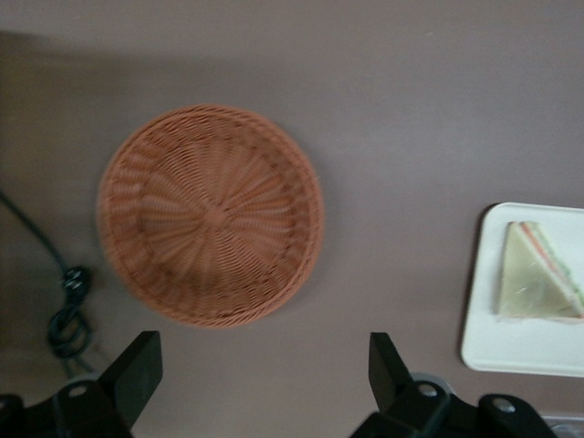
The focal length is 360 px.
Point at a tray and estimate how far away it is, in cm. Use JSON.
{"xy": [520, 351], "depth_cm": 55.7}
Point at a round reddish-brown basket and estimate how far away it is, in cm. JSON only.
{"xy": [212, 213], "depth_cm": 50.1}
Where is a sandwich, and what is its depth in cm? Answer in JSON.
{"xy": [535, 285], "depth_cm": 54.0}
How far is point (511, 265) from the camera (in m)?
0.535
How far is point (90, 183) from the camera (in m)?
0.505
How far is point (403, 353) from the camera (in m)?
0.555
